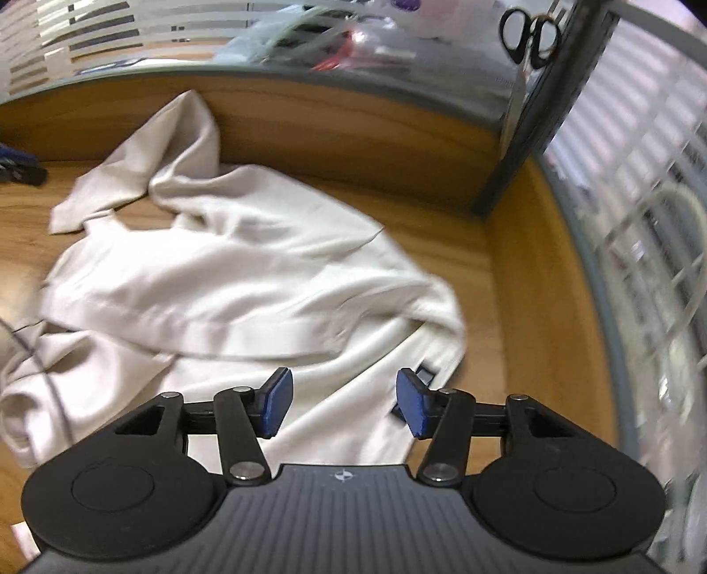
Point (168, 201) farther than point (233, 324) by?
4.4 centimeters

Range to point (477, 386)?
28.8 centimeters

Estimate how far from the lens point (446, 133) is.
28.9 centimeters

